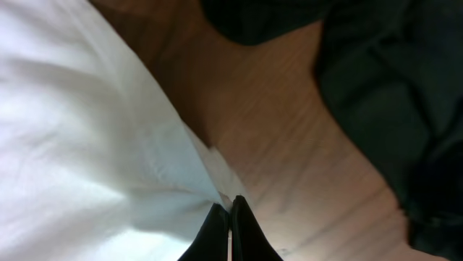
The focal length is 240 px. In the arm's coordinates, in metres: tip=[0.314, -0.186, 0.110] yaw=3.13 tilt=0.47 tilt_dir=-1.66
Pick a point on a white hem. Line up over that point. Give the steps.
White hem: at (210, 174)
Spot straight below the gripper: (224, 172)
Gap right in the picture ~ -0.013 m
Gap up in the picture ~ -0.001 m
Picture right, in the arm's axes = (cos(yaw), sin(yaw)) = (cos(3.13), sin(3.13)) = (-1.000, 0.012)
Picture up, in the arm's axes = (-sin(yaw), cos(yaw)) = (-0.012, -1.000)
Move = gap right * picture right + gap up * picture up = -0.013 * (-1.000, 0.012) + (-0.001) * (-0.012, -1.000) = (0.013, 0.001) m
Goal = tip + move = (0.314, -0.186) + (0.013, 0.001) = (0.327, -0.185) m
Length of the move = sqrt(0.013**2 + 0.001**2) = 0.013 m
Lined up before the move (within 0.02 m)? 0.013 < 0.02, so yes
